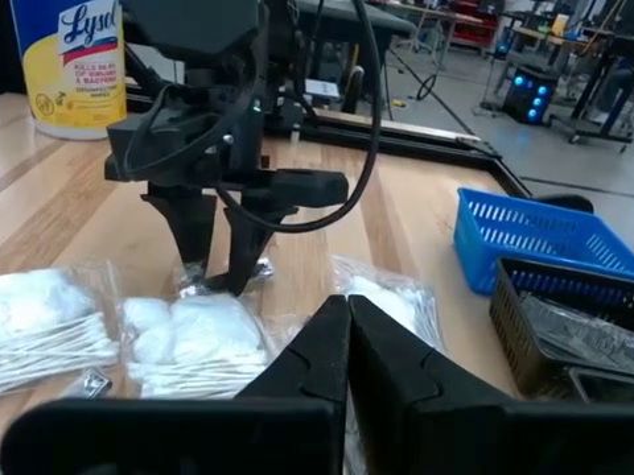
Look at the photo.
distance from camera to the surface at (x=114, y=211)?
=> 39.7 cm
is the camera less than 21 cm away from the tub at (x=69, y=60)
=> No
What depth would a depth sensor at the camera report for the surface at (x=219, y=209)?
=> 43.6 cm
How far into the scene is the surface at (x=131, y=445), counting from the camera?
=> 3.5 cm
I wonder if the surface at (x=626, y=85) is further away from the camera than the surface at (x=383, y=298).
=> Yes
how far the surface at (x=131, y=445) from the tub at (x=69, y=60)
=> 53.3 cm
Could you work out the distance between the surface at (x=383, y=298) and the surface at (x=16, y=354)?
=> 24.3 cm
